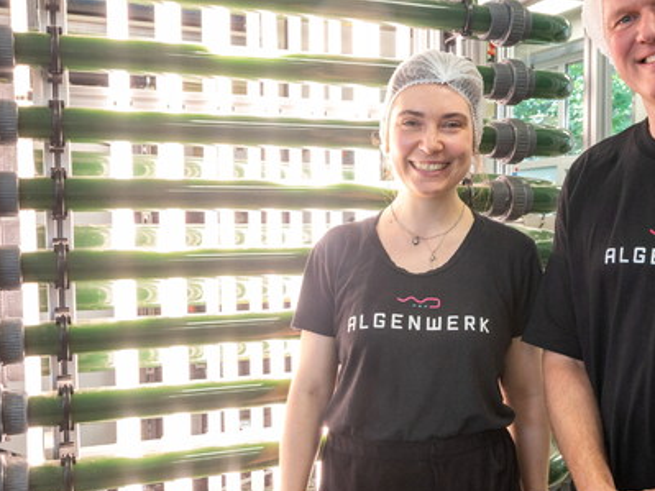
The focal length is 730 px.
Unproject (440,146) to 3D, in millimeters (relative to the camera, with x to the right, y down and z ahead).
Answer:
(215, -186, 1369)

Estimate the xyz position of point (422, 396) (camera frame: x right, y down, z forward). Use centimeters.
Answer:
(17, 27, 131)

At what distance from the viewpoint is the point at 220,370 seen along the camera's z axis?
1.78m

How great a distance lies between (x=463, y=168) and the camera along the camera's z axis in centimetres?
141

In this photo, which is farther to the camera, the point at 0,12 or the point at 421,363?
the point at 0,12

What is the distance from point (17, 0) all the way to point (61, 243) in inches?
21.7

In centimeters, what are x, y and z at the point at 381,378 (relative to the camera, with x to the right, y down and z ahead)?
(10, 25, 135)

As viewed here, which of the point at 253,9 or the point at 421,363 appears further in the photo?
the point at 253,9

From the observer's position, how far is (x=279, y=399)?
163 centimetres

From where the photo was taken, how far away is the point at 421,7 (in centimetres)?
168

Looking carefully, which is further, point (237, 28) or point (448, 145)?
point (237, 28)

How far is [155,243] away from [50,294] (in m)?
0.29

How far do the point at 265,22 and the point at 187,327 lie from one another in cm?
77

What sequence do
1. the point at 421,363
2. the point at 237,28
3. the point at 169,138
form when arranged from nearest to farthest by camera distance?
the point at 421,363 < the point at 169,138 < the point at 237,28

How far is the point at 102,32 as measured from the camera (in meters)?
2.97

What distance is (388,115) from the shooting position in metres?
1.50

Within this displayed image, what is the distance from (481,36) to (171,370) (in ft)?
3.58

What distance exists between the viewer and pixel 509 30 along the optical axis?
69.4 inches

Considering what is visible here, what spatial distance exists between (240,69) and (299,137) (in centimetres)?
19

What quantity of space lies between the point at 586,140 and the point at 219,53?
998 mm

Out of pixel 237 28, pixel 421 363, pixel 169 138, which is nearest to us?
pixel 421 363

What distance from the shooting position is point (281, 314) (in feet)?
5.33

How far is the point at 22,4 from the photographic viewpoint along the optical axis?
1646 mm
